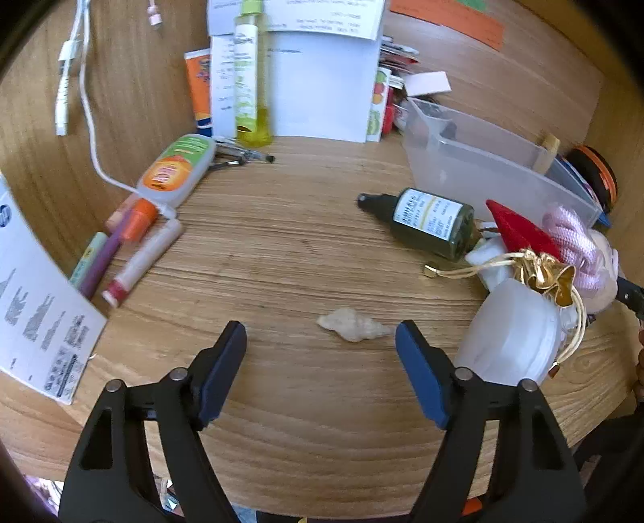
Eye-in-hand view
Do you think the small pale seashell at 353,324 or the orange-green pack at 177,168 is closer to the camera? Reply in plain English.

Depth-wise, of the small pale seashell at 353,324 and the orange-green pack at 177,168, the nearer is the small pale seashell.

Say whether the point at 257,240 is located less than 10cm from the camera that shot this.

No.

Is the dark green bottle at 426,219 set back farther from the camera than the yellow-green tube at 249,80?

No.

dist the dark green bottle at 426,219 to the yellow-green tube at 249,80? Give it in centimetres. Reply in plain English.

A straight line from the dark green bottle at 426,219 to the yellow-green tube at 249,80 would be 23.4cm long.

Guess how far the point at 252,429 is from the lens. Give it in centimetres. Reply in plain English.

The point at 252,429 sits 9.8cm from the camera.

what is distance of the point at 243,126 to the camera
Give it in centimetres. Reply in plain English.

The distance from the camera to the point at 243,126 is 25.6cm.

